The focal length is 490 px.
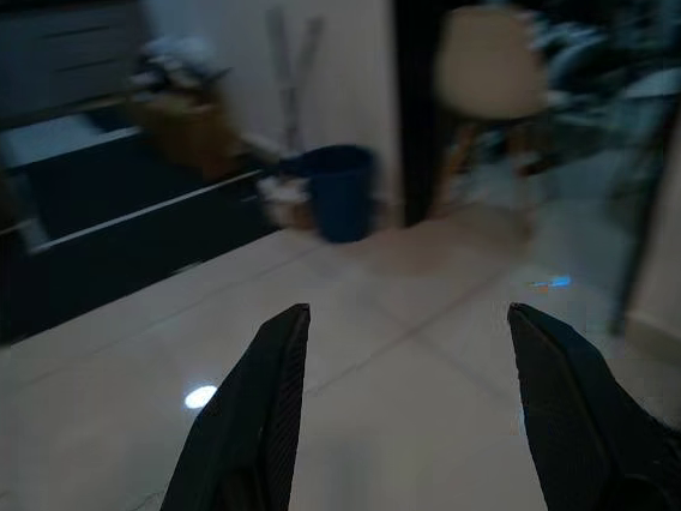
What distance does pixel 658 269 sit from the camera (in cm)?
102.2

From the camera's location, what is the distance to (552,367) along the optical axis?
85 millimetres

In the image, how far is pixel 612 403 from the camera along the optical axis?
74 mm

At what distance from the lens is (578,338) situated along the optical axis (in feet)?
0.298

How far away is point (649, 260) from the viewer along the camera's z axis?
1.032 metres

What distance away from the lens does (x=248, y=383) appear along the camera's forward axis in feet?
0.260

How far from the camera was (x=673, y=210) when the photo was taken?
0.954 metres
